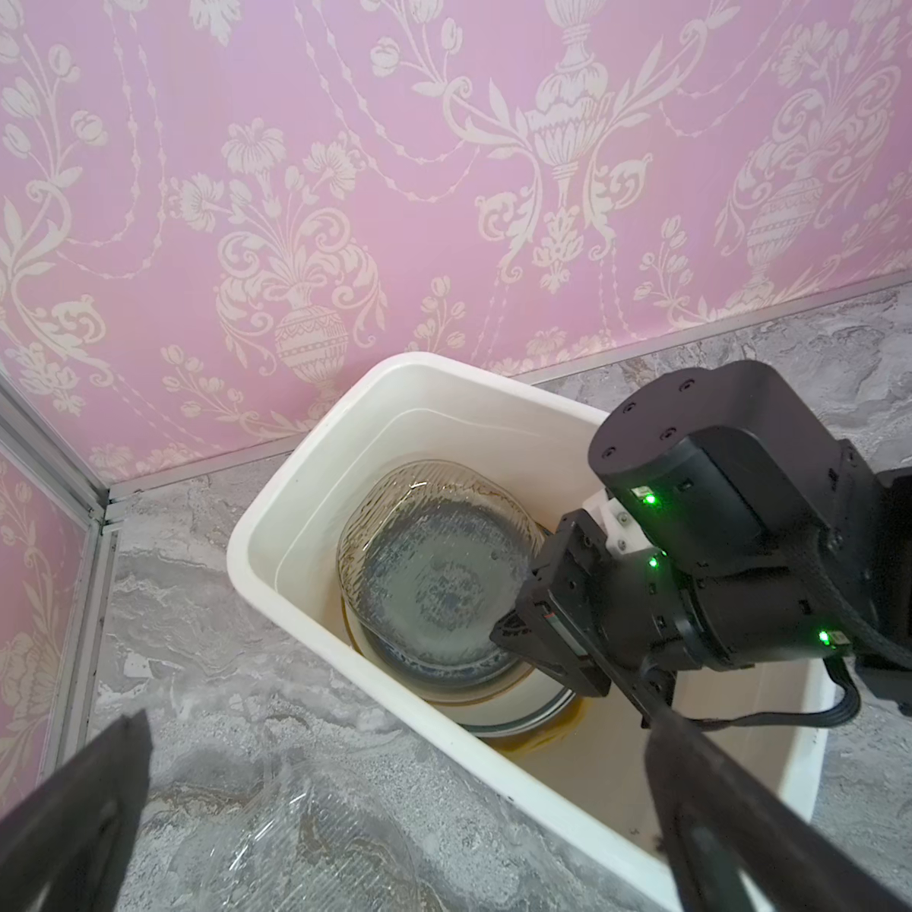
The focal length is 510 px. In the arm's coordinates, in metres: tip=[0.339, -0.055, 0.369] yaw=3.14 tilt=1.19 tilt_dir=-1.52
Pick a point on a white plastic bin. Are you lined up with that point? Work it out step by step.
White plastic bin: at (425, 406)
Going straight down, the gripper lands at: (455, 882)
Offset right in the image ≈ 0.005 m (measured in the arm's xy plane; from this camera angle, the point appears left of the landing spot)
Offset up in the image ≈ 0.298 m
Image right, in the arm's axes = (cos(yaw), sin(yaw)) = (cos(3.14), sin(3.14)) = (-1.000, 0.002)
Image up, in the arm's axes = (-sin(yaw), cos(yaw)) = (-0.002, -1.000)
Move = offset right * image right + offset up * image up = 0.005 * (-1.000, 0.002) + 0.298 * (-0.002, -1.000) = (-0.006, -0.298) m
New position = tip + move = (0.339, -0.055) + (-0.006, -0.298) = (0.333, -0.353) m
Length of the move = sqrt((-0.006)^2 + (-0.298)^2) = 0.298 m
Lined up (within 0.02 m)? 0.298 >= 0.02, so no
